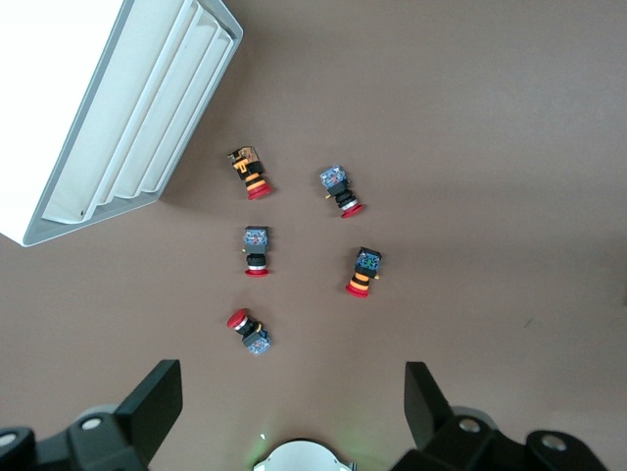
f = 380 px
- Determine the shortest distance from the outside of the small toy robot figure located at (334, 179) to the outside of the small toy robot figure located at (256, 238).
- 10 cm
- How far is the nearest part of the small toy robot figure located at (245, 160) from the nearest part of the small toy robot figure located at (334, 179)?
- 8 cm
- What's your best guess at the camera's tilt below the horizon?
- 76 degrees
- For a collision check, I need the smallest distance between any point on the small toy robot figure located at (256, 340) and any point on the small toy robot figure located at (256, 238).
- 6 cm
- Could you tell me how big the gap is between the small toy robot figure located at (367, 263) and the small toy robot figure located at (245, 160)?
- 17 cm
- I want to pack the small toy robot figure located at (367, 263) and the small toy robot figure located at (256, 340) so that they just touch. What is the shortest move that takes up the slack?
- 16 cm
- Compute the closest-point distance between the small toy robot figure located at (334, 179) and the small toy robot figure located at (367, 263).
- 6 cm
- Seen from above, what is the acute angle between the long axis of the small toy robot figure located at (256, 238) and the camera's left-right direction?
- 88 degrees
